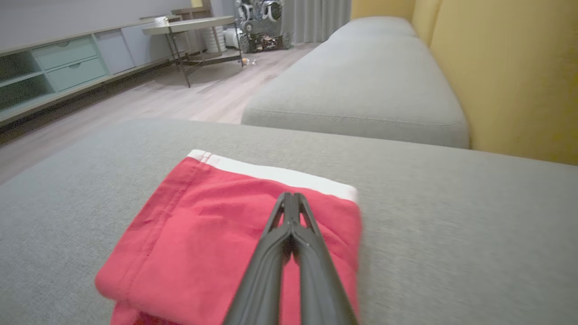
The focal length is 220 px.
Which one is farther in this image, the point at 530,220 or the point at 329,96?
the point at 329,96

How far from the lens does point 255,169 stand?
0.21 metres

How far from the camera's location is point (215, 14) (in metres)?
3.04

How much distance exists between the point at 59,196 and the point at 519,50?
0.76 metres

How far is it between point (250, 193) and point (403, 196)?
0.16 m

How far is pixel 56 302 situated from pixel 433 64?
105.4cm

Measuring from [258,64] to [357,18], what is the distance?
1112mm

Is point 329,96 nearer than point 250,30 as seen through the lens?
Yes

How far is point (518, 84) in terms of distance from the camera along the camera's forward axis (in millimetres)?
368

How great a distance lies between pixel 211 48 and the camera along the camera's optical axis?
2962 millimetres

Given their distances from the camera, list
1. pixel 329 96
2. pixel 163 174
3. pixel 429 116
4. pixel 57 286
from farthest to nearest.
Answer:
pixel 329 96 → pixel 429 116 → pixel 163 174 → pixel 57 286

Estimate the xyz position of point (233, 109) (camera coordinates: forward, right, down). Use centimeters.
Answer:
(147.7, -37.2, -46.9)

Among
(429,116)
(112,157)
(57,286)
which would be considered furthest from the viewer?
(429,116)

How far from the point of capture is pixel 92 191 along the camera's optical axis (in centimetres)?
28.9

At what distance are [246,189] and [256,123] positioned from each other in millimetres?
440

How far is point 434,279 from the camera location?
167 millimetres

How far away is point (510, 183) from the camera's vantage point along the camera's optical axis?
0.25m

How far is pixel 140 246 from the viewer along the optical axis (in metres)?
0.15

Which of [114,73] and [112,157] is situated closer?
[112,157]

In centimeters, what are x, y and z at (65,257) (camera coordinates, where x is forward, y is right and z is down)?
(21.3, -22.4, 7.7)

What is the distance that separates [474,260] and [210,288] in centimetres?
20.3

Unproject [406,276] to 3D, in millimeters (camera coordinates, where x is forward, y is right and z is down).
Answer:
(171, 90, 75)

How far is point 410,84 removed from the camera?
23.23 inches
